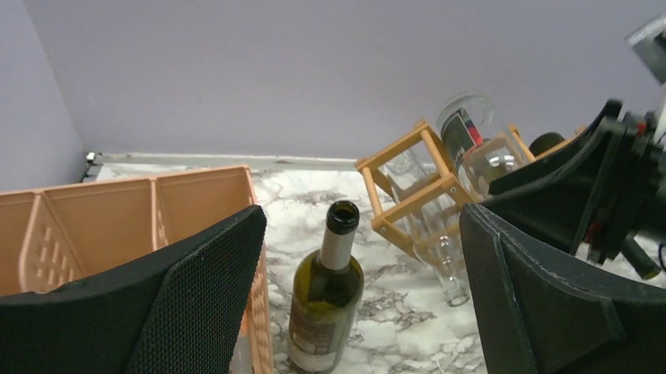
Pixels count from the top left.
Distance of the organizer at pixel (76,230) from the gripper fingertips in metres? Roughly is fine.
0.32 m
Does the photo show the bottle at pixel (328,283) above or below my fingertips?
below
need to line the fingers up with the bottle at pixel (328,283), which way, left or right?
left
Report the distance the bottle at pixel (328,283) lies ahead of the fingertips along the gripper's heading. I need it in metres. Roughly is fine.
0.07 m
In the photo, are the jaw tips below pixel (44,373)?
no
